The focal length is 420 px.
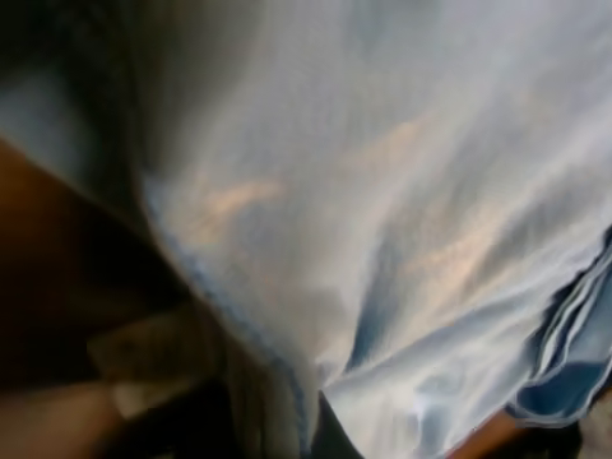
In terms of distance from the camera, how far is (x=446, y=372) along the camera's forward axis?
0.543 feet

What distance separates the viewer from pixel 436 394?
0.172 m

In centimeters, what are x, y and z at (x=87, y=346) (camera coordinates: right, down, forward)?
(-3.9, 2.1, 7.1)

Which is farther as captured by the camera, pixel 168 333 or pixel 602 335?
pixel 602 335

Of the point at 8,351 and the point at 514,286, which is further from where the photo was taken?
the point at 514,286

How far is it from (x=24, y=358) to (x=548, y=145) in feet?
0.458

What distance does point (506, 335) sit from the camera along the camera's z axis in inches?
7.31

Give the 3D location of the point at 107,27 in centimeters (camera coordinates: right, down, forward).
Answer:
(-2.5, -2.5, 5.0)

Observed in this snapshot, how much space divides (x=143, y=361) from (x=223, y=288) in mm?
22

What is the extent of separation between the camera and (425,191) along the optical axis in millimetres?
107

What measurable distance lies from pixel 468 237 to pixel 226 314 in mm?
79

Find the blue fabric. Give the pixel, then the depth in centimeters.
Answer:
(372,191), 9.4 centimeters

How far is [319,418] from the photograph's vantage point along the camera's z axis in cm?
6.6

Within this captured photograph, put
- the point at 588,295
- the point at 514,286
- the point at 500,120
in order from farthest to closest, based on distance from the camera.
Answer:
the point at 588,295 > the point at 514,286 > the point at 500,120

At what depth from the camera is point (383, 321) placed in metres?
0.114

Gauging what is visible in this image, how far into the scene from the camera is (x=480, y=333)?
16.5cm

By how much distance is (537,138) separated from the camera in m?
0.121

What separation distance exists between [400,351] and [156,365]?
0.256ft
